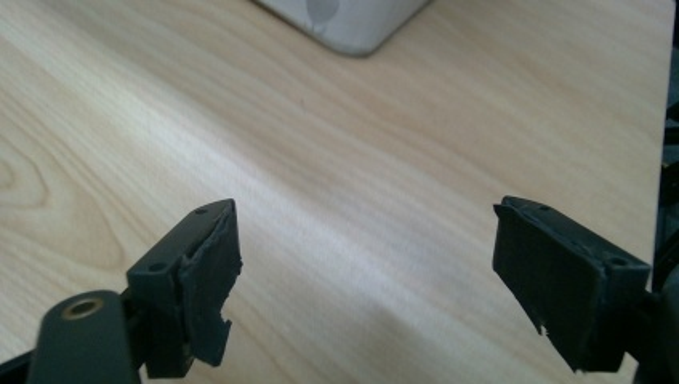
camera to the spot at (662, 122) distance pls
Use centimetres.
roughly 22.7 cm
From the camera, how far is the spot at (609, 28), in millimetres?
roughly 275 mm
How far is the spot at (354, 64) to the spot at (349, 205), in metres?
roughly 0.088 m
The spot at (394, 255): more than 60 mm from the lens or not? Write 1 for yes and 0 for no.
1
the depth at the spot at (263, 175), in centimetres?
roughly 15.0 cm
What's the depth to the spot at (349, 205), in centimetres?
roughly 15.1 cm
